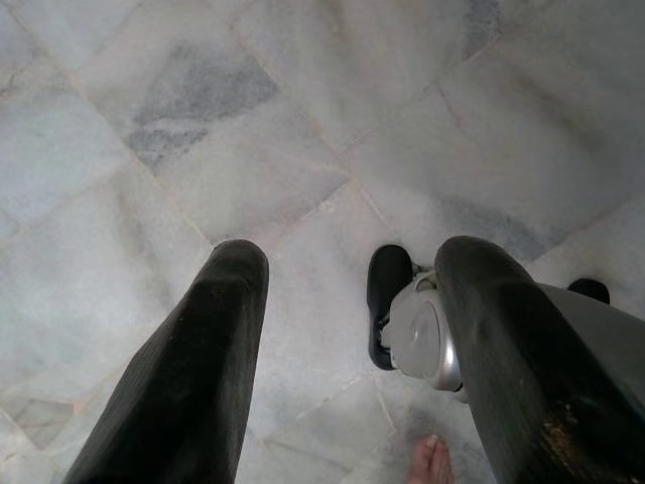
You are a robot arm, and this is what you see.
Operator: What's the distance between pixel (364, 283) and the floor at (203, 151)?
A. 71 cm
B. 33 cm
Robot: B. 33 cm
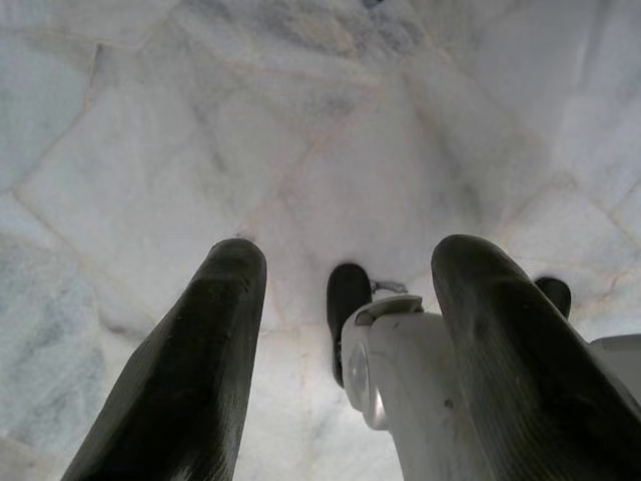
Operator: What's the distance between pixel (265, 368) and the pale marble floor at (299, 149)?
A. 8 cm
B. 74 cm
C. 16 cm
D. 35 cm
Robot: D. 35 cm
